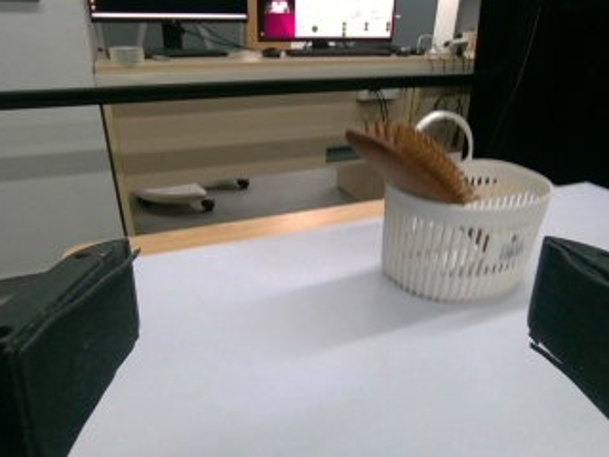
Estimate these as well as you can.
Am I right that pixel 577,179 is closer to the camera than the basket @ 465,244, or not?
No
the depth at pixel 27,130?
1.2 m
Hey, which is nearer the camera, pixel 451,109 or pixel 510,334?
Pixel 510,334
Quick one: how much further out is pixel 476,147 than pixel 111,164?
0.2 m
